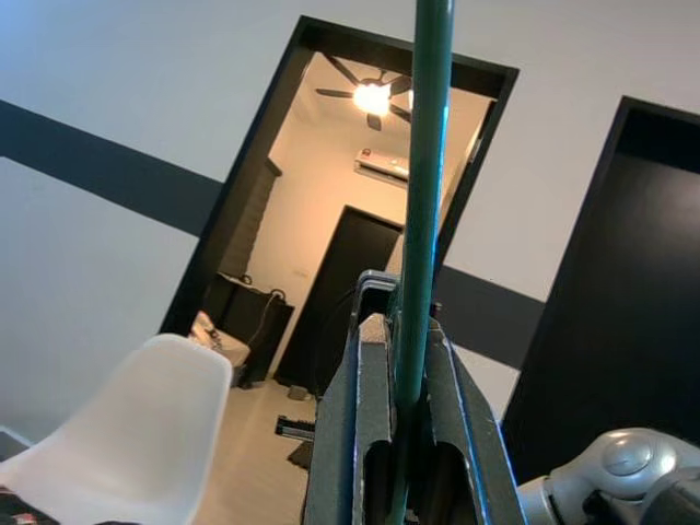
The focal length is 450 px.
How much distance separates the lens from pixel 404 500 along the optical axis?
7.7 cm

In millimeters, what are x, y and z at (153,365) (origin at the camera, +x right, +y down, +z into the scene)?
(-408, 219, 929)

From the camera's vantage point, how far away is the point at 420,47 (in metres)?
0.064

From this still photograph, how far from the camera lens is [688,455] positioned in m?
0.269

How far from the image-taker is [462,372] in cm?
8.0

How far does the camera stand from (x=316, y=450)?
6.8 centimetres

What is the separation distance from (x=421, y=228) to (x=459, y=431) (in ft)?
0.105

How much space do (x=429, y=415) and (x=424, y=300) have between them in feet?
0.060

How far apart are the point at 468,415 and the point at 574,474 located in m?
0.286

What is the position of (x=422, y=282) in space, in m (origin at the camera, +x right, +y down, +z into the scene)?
(0.012, 0.003, 0.070)

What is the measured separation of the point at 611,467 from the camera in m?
0.277

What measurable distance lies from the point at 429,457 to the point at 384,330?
0.084 ft

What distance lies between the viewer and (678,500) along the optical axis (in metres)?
0.241

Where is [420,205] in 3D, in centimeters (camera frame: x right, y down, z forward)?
(1.1, -0.9, 6.8)

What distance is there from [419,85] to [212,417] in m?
0.968

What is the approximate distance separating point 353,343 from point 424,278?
0.023 meters

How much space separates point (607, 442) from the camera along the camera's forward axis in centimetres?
29.5

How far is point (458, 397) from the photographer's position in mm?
74
